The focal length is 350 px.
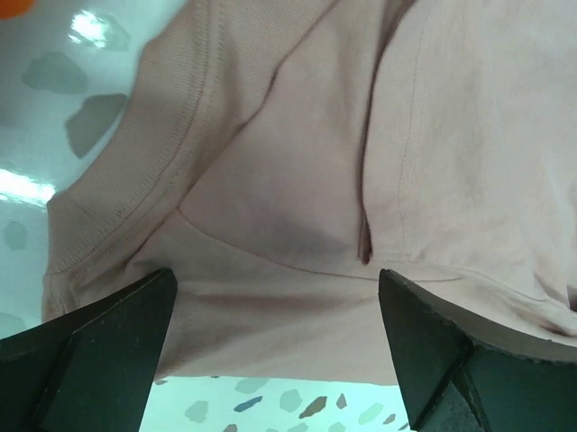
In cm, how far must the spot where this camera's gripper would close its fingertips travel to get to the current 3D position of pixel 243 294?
2.5

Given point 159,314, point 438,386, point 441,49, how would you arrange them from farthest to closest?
point 441,49, point 159,314, point 438,386

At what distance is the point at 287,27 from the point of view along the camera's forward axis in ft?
0.439

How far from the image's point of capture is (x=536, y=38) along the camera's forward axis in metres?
0.173

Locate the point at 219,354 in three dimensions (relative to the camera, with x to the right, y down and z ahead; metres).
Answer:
(-0.035, 0.064, 0.164)

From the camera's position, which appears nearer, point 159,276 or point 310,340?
point 159,276

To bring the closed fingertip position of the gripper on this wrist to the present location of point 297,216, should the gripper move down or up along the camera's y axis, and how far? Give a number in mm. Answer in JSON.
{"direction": "up", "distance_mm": 26}

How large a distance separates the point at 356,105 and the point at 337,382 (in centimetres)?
16.3

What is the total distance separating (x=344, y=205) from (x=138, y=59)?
102 millimetres

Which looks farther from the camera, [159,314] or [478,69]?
[478,69]

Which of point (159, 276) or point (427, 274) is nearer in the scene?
point (159, 276)

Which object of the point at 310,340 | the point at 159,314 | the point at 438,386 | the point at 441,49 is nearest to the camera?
the point at 438,386

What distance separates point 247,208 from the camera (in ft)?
0.492

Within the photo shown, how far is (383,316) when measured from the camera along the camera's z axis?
140 millimetres

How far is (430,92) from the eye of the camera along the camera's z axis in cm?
16.1

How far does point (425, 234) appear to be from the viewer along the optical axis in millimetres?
185

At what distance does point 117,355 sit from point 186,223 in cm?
5.9

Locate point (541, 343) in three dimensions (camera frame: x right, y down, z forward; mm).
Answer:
(53, 27, 74)

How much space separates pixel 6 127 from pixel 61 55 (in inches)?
1.18

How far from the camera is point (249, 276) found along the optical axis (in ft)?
0.524

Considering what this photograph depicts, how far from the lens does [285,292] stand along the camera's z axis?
0.168 metres

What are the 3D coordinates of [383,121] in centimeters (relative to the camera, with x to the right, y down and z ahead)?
(4.0, -4.4, 15.7)

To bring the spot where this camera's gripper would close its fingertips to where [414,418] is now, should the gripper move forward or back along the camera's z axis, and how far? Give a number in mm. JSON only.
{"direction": "back", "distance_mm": 41}

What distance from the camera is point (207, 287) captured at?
0.157 metres

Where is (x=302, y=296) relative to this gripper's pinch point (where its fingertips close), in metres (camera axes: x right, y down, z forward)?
(0.012, 0.013, 0.023)

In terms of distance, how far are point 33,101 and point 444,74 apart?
16.4cm

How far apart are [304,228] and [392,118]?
2.51 inches
